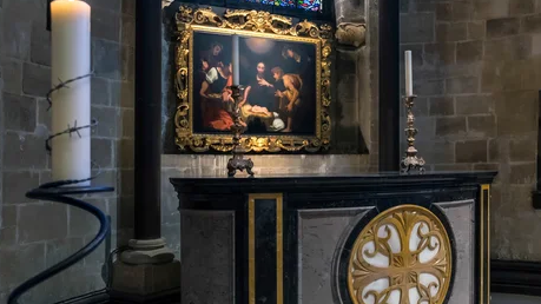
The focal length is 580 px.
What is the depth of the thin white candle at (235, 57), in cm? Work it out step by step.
Opposite edges: (235, 34), (235, 86)
True span ≈ 29.4 cm
Span in the image = 86 − 34 = 52 px
Distance from the camera = focal length × true span ÷ span in the image = 580 × 29.4 ÷ 52 = 327.9 cm
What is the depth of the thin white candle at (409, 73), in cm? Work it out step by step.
Opposite edges: (408, 50), (409, 97)
True span ≈ 31.8 cm
Span in the image = √((409 − 408)² + (97 − 50)²) = 47 px
Distance from the camera = focal length × true span ÷ span in the image = 580 × 31.8 ÷ 47 = 392.4 cm
